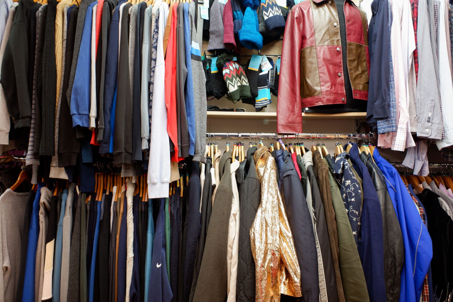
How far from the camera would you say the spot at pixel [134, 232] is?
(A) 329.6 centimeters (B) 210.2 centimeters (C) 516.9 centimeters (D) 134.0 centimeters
D
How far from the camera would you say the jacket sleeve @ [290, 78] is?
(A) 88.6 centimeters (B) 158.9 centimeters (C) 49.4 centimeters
B
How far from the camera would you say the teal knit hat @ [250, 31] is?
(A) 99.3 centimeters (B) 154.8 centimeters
B
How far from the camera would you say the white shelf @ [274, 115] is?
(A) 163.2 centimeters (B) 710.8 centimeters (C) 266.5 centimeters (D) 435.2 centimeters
A
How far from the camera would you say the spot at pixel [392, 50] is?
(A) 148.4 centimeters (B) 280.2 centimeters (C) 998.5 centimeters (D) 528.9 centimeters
A
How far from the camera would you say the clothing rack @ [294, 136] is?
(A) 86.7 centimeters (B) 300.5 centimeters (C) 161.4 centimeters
C
